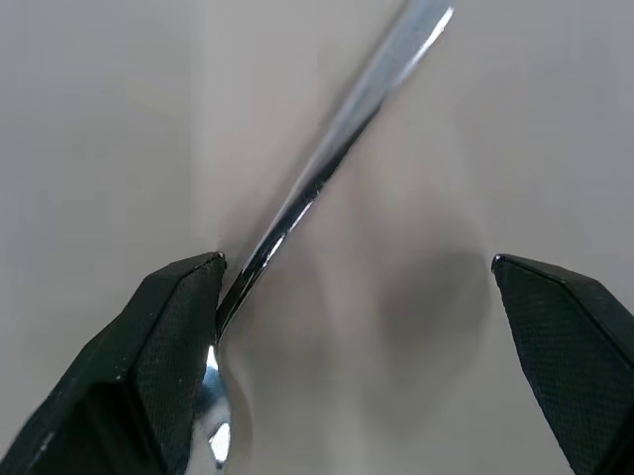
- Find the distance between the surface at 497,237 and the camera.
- 0.10 metres.
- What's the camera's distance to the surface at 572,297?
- 0.07 metres.
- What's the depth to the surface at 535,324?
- 0.08 metres.
